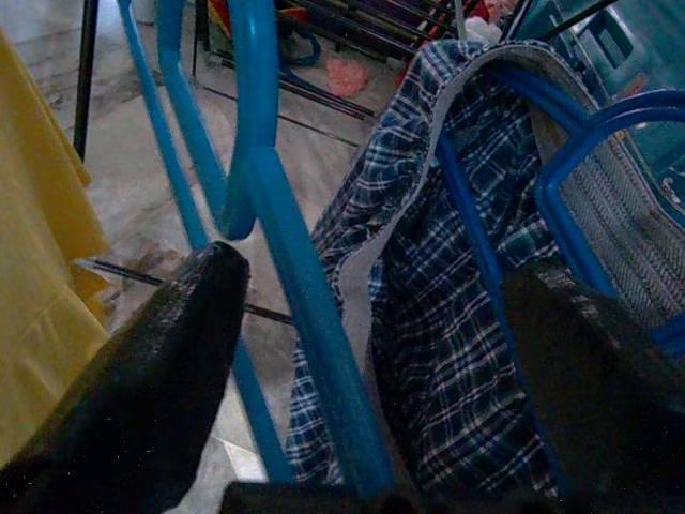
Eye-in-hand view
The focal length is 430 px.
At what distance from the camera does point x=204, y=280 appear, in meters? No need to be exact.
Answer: I'd say 0.08 meters.
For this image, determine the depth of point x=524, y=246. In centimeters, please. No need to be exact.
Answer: It's 20 centimeters away.
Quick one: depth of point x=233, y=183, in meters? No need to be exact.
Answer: It's 0.12 meters away.
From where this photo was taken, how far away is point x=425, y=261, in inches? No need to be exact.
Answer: That's 10 inches.
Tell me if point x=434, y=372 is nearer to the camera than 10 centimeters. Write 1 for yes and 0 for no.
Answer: 0
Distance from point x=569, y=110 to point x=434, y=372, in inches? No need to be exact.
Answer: Just about 6 inches.
